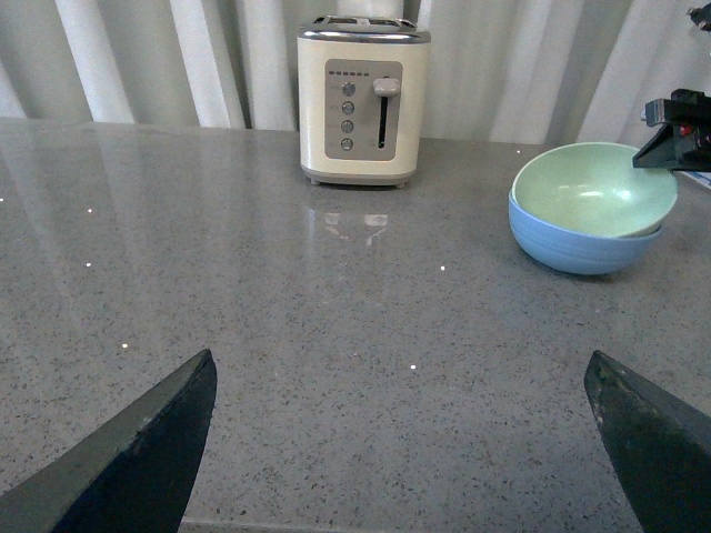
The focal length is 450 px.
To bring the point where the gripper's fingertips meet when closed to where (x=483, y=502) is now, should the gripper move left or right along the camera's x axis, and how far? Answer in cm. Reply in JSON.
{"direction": "right", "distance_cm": 5.8}

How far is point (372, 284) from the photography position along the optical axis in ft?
1.288

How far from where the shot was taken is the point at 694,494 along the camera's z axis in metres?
0.072

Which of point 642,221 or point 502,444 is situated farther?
point 642,221

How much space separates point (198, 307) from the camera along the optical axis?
35.6 centimetres

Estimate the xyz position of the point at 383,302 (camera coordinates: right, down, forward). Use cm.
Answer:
(2.4, 2.5, 37.2)

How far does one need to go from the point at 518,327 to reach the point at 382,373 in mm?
123

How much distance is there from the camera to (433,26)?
0.670 m

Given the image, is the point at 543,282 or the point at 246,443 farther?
the point at 543,282

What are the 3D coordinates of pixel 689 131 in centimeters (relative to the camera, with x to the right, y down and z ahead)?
(27.3, -11.6, 35.9)

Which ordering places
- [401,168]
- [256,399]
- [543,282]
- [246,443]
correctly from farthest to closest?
[401,168] > [543,282] > [256,399] > [246,443]

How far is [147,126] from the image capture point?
77.8 cm

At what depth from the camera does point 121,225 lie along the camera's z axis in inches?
18.43

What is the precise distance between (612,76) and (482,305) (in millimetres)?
567

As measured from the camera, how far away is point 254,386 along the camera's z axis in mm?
288

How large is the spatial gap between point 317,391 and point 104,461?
0.227 m

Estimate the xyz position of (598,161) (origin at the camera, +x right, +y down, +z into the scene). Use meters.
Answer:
(0.243, -0.112, 0.440)

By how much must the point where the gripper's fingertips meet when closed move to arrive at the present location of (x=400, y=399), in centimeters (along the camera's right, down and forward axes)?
(2.0, 6.0, 18.3)

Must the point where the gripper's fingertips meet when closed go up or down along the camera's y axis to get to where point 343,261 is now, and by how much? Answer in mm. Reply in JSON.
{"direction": "up", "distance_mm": 32}

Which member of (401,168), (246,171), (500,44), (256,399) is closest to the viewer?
(256,399)

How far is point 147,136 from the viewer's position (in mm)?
733

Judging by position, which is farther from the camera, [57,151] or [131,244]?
[57,151]

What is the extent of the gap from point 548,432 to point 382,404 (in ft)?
0.333

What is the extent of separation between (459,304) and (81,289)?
1.042 feet

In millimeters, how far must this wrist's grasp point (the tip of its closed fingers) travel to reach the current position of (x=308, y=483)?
163

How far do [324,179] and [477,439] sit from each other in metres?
0.377

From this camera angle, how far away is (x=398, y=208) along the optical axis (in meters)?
0.530
